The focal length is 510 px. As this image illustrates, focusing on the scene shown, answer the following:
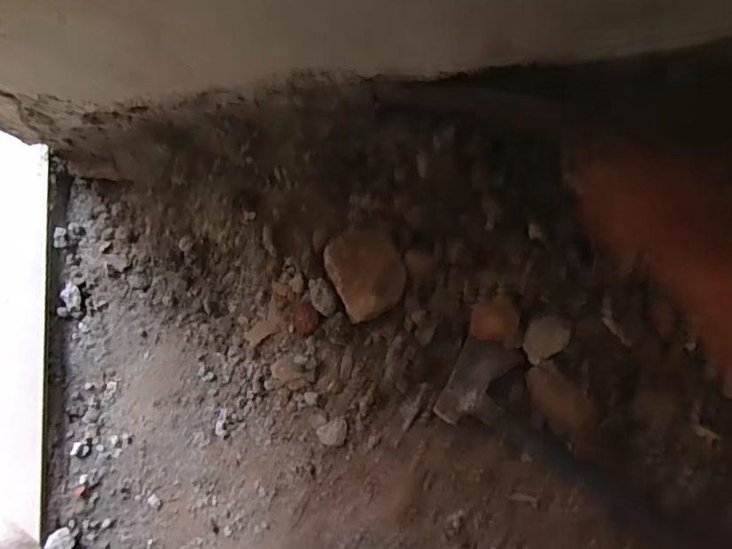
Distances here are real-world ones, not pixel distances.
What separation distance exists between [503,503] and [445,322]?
0.578 feet

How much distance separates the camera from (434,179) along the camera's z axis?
1.695ft

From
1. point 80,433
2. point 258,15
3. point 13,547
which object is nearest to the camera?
point 258,15

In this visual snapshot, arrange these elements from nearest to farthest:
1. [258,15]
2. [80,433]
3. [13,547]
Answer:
1. [258,15]
2. [13,547]
3. [80,433]

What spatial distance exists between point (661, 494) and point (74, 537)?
0.554 m

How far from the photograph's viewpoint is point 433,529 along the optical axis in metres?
0.484

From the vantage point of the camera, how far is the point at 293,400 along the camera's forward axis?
50.7 centimetres

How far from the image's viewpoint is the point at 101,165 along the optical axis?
0.542 m

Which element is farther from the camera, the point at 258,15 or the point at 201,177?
the point at 201,177

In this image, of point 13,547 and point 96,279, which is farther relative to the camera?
point 96,279

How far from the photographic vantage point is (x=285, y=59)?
1.280 ft

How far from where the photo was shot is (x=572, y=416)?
0.463m

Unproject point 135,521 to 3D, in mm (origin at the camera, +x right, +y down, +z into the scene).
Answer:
(-228, 246, 511)

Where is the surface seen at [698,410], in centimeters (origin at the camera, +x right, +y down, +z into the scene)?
(30.6, 12.5, 47.3)

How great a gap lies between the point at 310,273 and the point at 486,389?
8.01 inches

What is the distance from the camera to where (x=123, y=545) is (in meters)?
0.506

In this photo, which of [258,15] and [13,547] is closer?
[258,15]

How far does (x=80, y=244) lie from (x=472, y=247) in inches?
15.73

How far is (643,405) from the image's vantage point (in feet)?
1.573

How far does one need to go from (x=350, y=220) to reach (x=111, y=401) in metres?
0.305

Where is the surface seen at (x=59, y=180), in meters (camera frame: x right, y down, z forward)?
(-0.316, -0.097, 0.532)

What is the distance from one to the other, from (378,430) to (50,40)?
40.9 centimetres

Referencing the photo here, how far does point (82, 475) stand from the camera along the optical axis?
0.507 m
